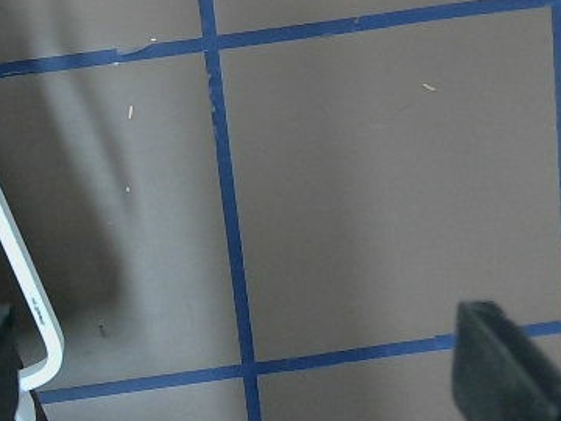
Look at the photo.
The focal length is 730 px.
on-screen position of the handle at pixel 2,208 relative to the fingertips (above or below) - above
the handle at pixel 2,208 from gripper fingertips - 8 inches
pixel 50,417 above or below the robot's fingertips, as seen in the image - below
